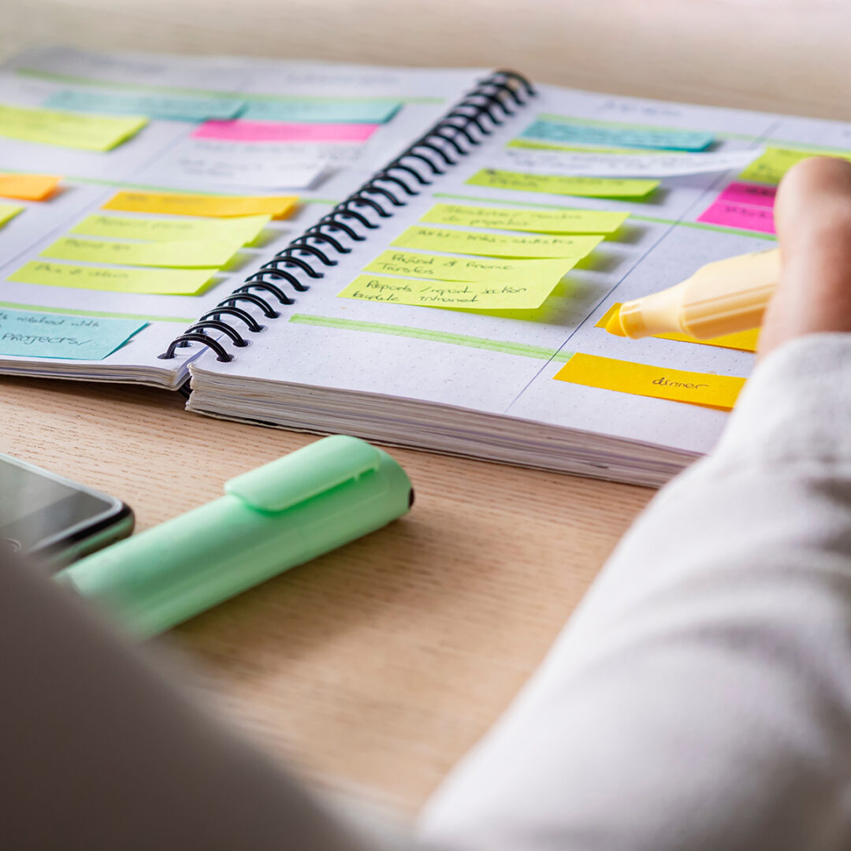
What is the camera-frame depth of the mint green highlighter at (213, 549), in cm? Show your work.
Edges: (98, 603), (395, 459)
Actual span across the line of sight ≈ 7.8 cm
Span in pixels = √((395 − 98)² + (603 − 459)²) = 330 px
Focal length ≈ 3550 px
Depth = focal length × actual span / span in pixels = 3550 × 7.8 / 330 = 83.9 cm
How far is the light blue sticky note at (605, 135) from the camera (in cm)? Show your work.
Edges: (525, 128), (713, 145)
Actual span across the line of sight ≈ 5.4 cm
Span in pixels = √((713 − 525)² + (145 − 128)²) = 189 px
Depth = focal length × actual span / span in pixels = 3550 × 5.4 / 189 = 101.4 cm
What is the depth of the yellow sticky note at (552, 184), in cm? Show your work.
Edges: (469, 178), (656, 190)
Actual span across the line of sight ≈ 5.1 cm
Span in pixels = √((656 − 469)² + (190 − 178)²) = 187 px
Depth = focal length × actual span / span in pixels = 3550 × 5.1 / 187 = 96.8 cm
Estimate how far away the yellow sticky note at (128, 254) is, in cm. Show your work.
Edges: (42, 251), (233, 255)
Actual span across the line of sight ≈ 5.1 cm
Span in pixels = √((233 − 42)² + (255 − 251)²) = 191 px
Depth = focal length × actual span / span in pixels = 3550 × 5.1 / 191 = 94.8 cm
